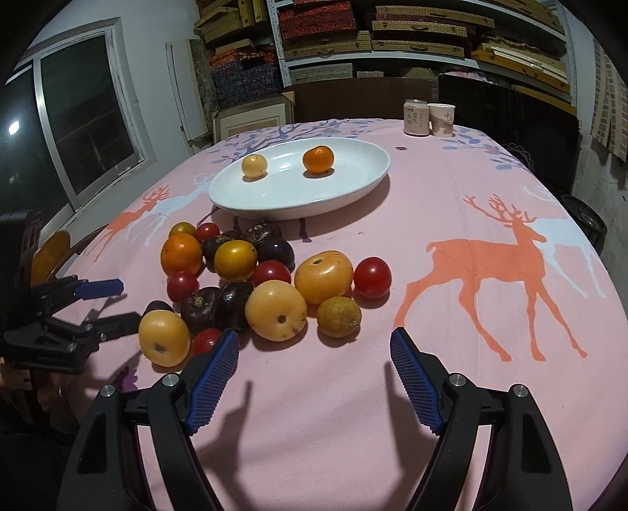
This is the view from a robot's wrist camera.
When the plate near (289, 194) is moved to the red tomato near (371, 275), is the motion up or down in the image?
down
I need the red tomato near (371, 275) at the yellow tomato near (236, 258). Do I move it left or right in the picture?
left
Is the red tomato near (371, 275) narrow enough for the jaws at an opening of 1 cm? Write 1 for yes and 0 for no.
0
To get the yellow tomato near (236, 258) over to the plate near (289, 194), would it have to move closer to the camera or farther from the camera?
farther
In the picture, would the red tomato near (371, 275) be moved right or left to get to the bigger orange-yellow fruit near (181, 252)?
left
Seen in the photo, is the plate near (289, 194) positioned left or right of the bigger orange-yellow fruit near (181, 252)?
right
